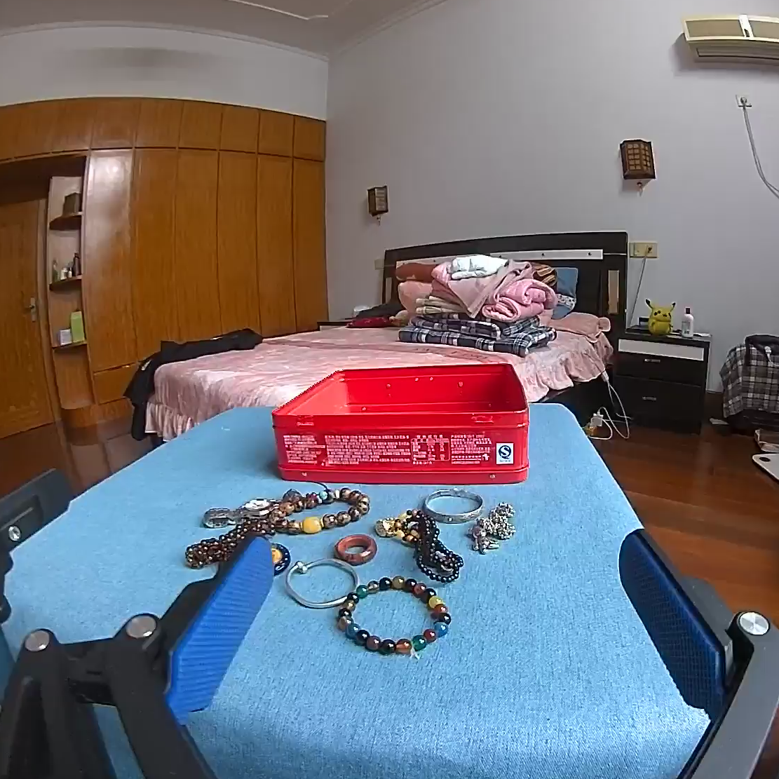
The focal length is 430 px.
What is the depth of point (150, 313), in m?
2.66
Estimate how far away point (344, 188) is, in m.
3.58
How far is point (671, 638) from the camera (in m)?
0.07
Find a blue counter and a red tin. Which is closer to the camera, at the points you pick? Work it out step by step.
Blue counter: pixel (515, 670), depth ≈ 18.2 cm
Red tin: pixel (400, 435), depth ≈ 38.3 cm
Depths: 18.2 < 38.3
Closer: blue counter
